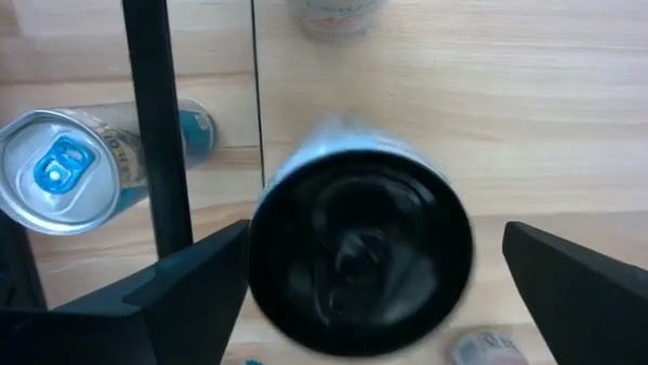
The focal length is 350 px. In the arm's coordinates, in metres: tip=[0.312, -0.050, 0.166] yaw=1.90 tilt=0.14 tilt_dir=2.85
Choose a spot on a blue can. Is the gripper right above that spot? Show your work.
Blue can: pixel (65, 171)
Spot straight below the gripper: (381, 235)
Error right in the picture ≈ -0.122 m
Error up in the picture ≈ 0.013 m
Picture right, in the arm's axes = (cos(yaw), sin(yaw)) = (cos(1.90), sin(1.90)) = (-0.323, 0.946)
Picture up, in the arm's axes = (-sin(yaw), cos(yaw)) = (-0.946, -0.323)
Move = error right · picture right + error up · picture up = -0.122 · (-0.323, 0.946) + 0.013 · (-0.946, -0.323) = (0.027, -0.120) m
Target = tip + move = (0.312, -0.050) + (0.027, -0.120) = (0.339, -0.170) m
Distance to move = √(0.027² + (-0.120)²) = 0.123 m
Lined up (within 0.02 m)? 0.123 ≥ 0.02, so no
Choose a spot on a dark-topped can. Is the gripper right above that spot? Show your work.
Dark-topped can: pixel (362, 256)
Spot straight below the gripper: (381, 235)
Error right in the picture ≈ -0.007 m
Error up in the picture ≈ 0.000 m
Picture right, in the arm's axes = (cos(yaw), sin(yaw)) = (cos(1.90), sin(1.90)) = (-0.323, 0.946)
Picture up, in the arm's axes = (-sin(yaw), cos(yaw)) = (-0.946, -0.323)
Move = error right · picture right + error up · picture up = -0.007 · (-0.323, 0.946) + 0.000 · (-0.946, -0.323) = (0.002, -0.007) m
Target = tip + move = (0.312, -0.050) + (0.002, -0.007) = (0.314, -0.057) m
Distance to move = √(0.002² + (-0.007)²) = 0.007 m
Lined up (within 0.02 m)? 0.007 < 0.02, so yes
